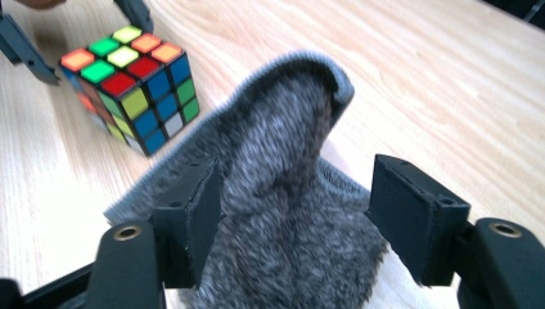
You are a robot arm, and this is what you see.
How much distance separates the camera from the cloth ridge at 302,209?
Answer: Approx. 17.1 cm
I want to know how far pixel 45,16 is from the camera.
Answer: Approx. 29.4 cm
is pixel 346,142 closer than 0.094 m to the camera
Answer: No
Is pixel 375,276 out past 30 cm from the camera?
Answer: No
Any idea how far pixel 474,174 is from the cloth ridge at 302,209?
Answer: Approx. 13.9 cm
